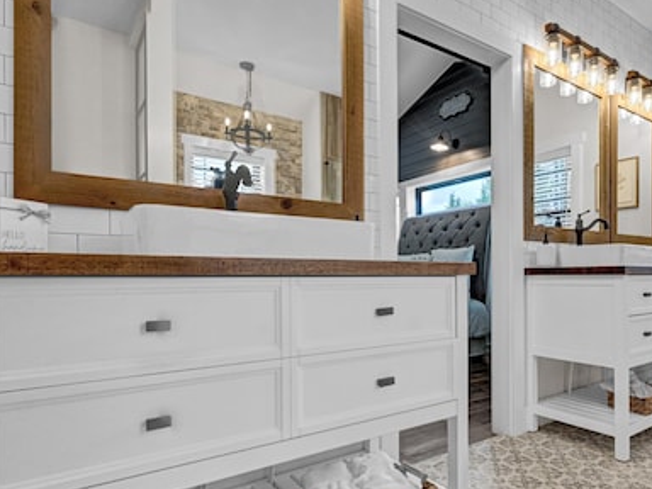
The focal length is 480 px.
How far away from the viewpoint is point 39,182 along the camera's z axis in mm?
1421

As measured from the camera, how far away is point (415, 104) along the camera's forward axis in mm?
5484

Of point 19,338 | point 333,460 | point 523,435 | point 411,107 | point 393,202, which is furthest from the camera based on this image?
point 411,107

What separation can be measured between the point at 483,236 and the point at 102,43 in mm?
3319

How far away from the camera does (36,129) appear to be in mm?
1428

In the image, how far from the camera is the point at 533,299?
8.03ft

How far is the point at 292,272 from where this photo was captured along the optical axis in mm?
1170

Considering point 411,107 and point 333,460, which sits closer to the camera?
point 333,460

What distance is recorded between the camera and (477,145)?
4.67m

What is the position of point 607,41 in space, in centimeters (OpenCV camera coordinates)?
(189, -136, 303)

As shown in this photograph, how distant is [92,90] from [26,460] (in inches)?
39.5

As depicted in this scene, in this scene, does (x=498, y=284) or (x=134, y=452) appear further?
(x=498, y=284)

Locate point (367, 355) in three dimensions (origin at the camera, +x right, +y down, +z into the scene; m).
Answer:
(0.12, 0.30, 1.28)

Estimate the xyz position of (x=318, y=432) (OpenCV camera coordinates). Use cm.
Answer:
(-1, 47, 119)

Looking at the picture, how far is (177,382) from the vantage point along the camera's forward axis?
3.45 ft

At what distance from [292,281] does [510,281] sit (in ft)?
5.42

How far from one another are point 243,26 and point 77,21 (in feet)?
1.66

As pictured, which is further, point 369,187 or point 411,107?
point 411,107

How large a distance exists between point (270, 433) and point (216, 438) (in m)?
0.12

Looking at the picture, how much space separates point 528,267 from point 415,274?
142 centimetres

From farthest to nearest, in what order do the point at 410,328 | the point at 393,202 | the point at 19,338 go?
the point at 393,202
the point at 410,328
the point at 19,338

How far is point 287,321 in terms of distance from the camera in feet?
3.84

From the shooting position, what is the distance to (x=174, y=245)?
124 centimetres
